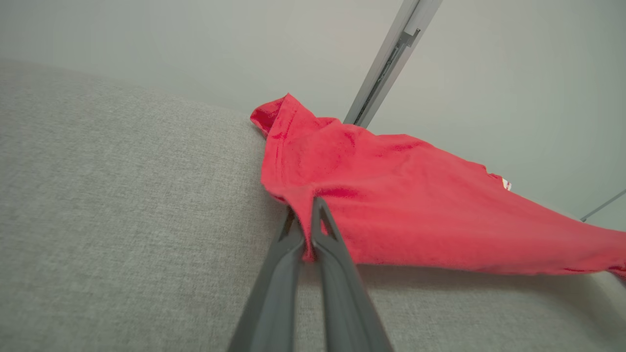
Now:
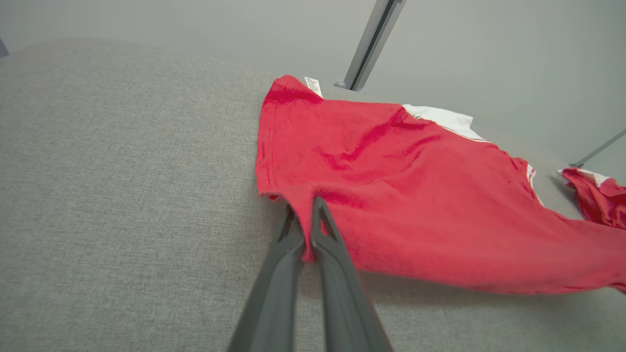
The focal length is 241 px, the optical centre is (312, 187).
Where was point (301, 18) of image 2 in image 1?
[296, 55]
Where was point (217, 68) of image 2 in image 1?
[176, 111]
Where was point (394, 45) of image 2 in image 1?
[400, 92]
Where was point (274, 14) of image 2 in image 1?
[264, 48]
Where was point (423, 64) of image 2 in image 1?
[429, 114]
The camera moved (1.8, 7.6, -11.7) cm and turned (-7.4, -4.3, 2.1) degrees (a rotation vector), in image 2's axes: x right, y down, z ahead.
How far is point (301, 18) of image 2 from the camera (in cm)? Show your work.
In image 1: (296, 55)
Lens distortion: small
With the camera's turn undone = (296, 55) rotated by (7.4, 4.3, -2.1) degrees = (308, 12)
Parallax in x = 308 − 301 = 7 px, too small to triangulate
Estimated depth ≈ 59.3 cm
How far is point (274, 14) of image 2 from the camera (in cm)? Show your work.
In image 1: (264, 48)
Lens distortion: small
With the camera's turn undone = (264, 48) rotated by (7.4, 4.3, -2.1) degrees = (273, 7)
Parallax in y = 7 − 14 = -7 px, too small to triangulate
Estimated depth ≈ 58.5 cm
